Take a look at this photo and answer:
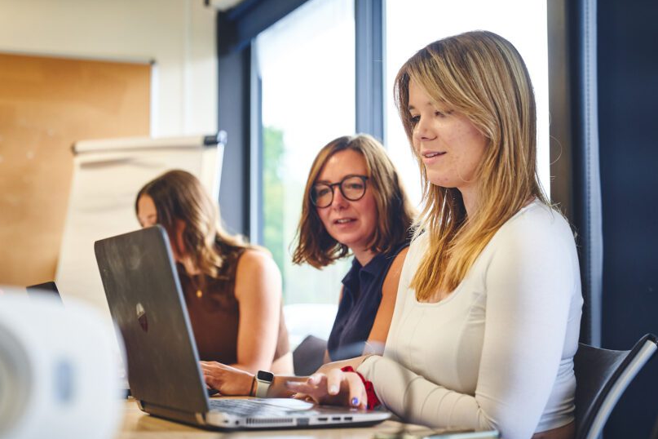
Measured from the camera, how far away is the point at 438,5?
8.84 feet

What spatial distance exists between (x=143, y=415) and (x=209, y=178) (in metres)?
2.57

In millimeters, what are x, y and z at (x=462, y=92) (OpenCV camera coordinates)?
(262, -248, 1414)

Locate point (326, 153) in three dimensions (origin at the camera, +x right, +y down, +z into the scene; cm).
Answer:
(-1, -20, 217)

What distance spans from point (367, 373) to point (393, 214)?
83 cm

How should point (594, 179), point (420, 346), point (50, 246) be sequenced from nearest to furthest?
1. point (420, 346)
2. point (594, 179)
3. point (50, 246)

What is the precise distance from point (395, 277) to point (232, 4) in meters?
3.00

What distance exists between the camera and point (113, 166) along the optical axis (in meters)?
3.88

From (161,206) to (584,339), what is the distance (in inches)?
59.3

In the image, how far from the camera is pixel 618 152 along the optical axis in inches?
71.7

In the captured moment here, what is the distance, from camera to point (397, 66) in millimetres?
2975

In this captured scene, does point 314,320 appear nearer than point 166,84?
Yes

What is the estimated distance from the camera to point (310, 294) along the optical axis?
11.7ft

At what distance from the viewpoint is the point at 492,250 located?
1.27 m

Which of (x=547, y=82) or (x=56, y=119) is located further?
(x=56, y=119)

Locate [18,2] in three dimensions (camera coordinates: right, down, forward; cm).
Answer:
(-178, -124, 419)

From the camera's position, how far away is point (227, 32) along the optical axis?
453 centimetres

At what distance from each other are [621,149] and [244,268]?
127cm

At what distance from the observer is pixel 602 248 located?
185 cm

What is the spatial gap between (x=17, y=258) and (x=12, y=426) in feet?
12.7

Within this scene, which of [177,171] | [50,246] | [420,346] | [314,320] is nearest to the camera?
[420,346]

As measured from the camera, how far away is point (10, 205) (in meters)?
4.04

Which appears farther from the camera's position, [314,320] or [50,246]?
[50,246]
